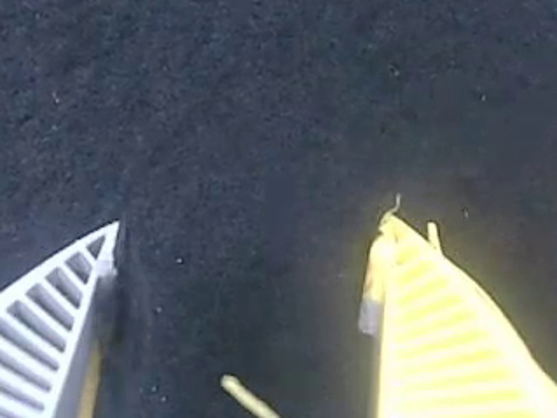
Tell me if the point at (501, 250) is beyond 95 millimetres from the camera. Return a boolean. True
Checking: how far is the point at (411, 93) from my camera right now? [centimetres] Maybe 22.0 centimetres.
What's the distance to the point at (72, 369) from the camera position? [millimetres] About 95 millimetres.
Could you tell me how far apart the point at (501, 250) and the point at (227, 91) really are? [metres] My estimate is 0.081 metres.
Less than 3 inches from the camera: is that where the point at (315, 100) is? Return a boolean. False
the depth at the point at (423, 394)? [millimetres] 99 millimetres or so.
